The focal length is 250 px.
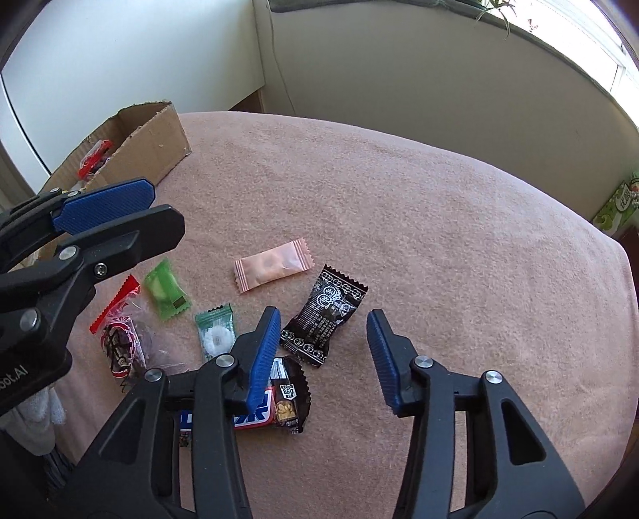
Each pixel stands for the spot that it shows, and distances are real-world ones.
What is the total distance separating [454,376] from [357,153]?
0.19 meters

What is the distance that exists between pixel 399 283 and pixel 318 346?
6.1 centimetres

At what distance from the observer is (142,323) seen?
13.0cm

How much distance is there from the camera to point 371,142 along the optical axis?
21.2 centimetres

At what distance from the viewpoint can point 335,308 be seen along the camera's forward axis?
129mm

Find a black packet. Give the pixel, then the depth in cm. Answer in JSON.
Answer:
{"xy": [324, 318], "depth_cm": 12.6}

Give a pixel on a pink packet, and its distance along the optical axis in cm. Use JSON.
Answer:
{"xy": [271, 269], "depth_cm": 14.5}

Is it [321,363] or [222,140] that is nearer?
[321,363]

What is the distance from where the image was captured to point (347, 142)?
0.21 m

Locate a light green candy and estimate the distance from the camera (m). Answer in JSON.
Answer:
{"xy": [165, 289], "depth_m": 0.139}

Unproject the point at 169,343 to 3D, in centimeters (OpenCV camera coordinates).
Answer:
(-9.4, 5.6, 12.4)

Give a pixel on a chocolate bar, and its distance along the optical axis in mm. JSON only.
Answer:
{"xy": [279, 403], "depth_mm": 98}

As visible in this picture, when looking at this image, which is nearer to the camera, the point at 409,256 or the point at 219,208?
the point at 409,256

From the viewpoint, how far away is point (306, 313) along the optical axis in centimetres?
12.8

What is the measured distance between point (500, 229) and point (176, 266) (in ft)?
0.80

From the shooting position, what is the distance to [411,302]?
0.14 m

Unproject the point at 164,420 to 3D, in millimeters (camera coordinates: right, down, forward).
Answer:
(-47, 50, 49)

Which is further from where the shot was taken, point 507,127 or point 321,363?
point 507,127

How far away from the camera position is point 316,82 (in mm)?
547

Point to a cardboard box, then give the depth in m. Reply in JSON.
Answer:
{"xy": [160, 139], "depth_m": 0.178}

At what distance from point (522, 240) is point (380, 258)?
0.414 ft

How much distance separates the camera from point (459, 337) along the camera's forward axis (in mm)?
121

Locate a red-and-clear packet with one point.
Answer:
(120, 335)
